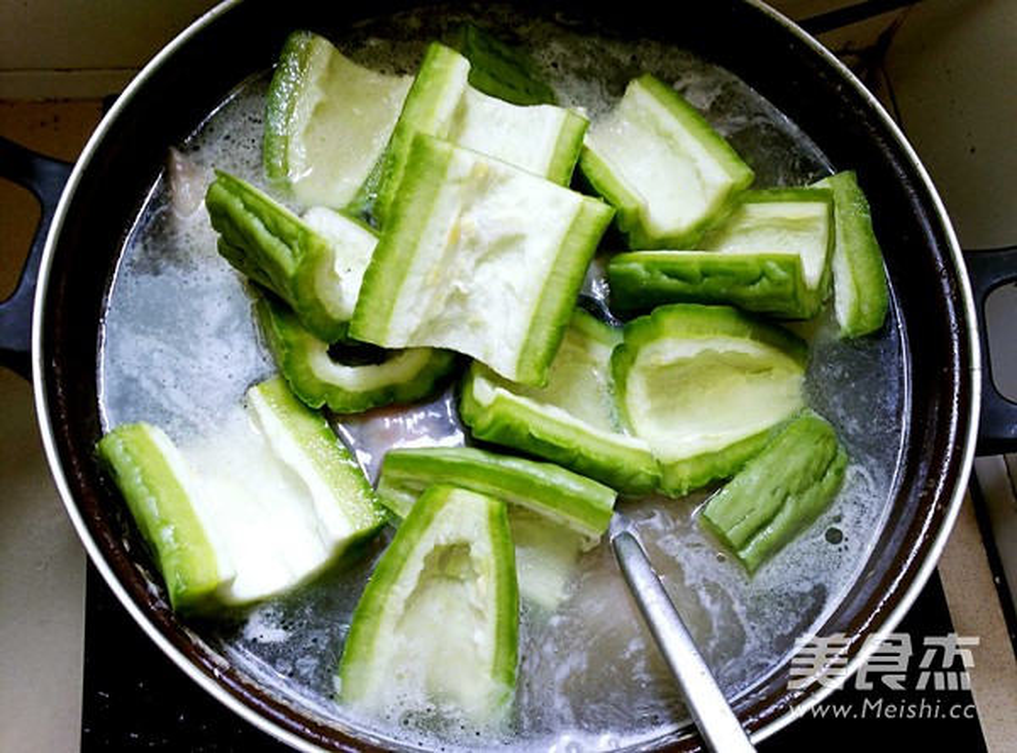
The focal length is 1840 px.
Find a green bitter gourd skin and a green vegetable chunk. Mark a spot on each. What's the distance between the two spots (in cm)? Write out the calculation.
Green bitter gourd skin: at (439, 614), depth ≈ 49.7 cm
Green vegetable chunk: at (243, 499), depth ≈ 50.5 cm
Difference across the image ≈ 6.2 cm
Depth difference = 50.5 - 49.7 = 0.8 cm
Straight-line distance = √(difference across the image² + depth difference²) = √(6.2² + 0.8²) = 6.3 cm
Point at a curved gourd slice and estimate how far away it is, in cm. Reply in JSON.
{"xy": [478, 260], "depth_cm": 50.3}
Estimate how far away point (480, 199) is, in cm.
49.8
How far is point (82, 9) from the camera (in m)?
0.567
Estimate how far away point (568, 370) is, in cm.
51.9
